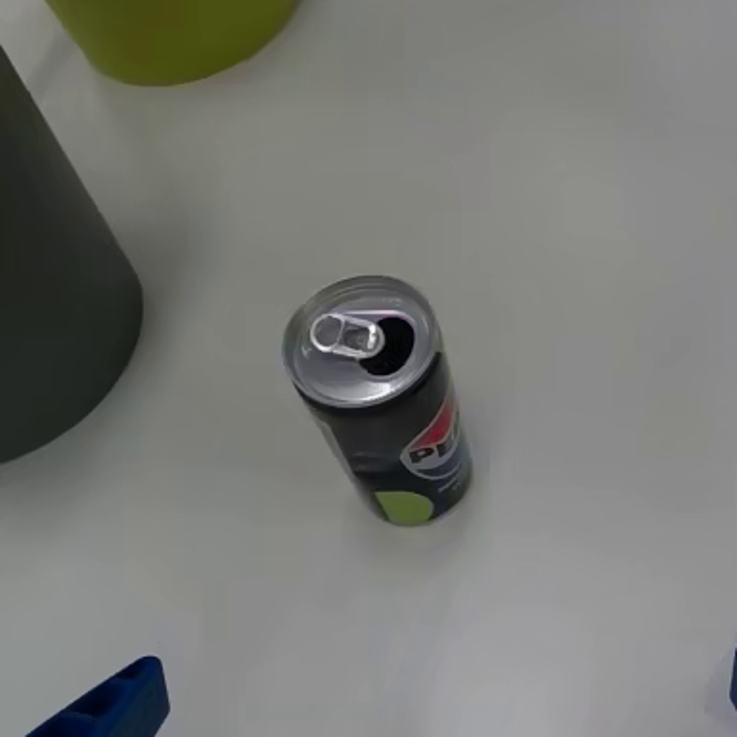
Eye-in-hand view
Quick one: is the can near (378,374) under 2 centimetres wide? no
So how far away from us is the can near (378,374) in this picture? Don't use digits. twenty-four centimetres
